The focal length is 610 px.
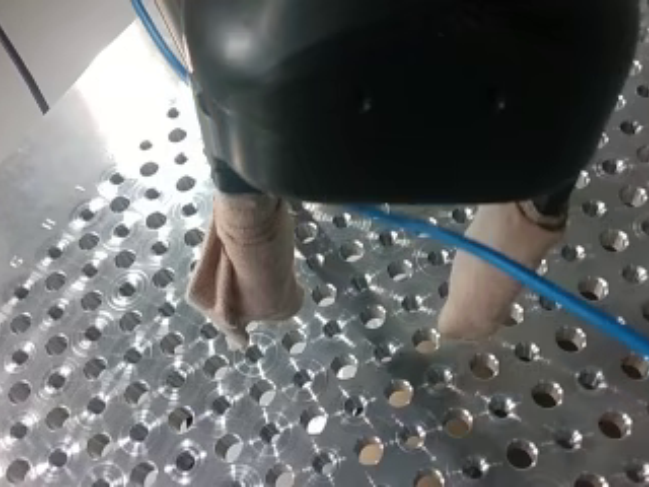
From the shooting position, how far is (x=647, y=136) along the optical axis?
0.227 metres

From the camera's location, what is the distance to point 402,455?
0.603 ft

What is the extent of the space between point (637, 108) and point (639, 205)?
0.149 feet

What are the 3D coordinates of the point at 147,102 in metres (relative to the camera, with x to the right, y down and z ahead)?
(-0.082, -0.065, 0.290)

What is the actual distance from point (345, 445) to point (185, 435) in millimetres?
53

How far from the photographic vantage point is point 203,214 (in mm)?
249

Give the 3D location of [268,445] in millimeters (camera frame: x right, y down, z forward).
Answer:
(-18, 64, 194)

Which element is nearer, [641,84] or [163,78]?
[641,84]

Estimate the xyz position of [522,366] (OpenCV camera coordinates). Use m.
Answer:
(0.062, 0.038, 0.191)

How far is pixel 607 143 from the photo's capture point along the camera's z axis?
0.752 ft

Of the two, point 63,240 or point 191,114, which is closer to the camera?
point 63,240

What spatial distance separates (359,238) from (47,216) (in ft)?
0.442

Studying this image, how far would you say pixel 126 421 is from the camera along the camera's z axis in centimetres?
20.7

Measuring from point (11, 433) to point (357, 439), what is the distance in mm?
120

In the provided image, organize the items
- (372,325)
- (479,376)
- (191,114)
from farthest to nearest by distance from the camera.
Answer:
(191,114) > (372,325) > (479,376)

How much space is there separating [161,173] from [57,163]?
0.052 m

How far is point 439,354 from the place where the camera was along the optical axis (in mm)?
198

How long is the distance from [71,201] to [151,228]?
4.2 cm

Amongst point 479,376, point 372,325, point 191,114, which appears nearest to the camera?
point 479,376

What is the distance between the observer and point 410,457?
0.600 ft

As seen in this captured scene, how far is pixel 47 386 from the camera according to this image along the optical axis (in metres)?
0.220

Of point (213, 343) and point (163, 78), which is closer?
point (213, 343)

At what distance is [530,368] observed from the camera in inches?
7.47
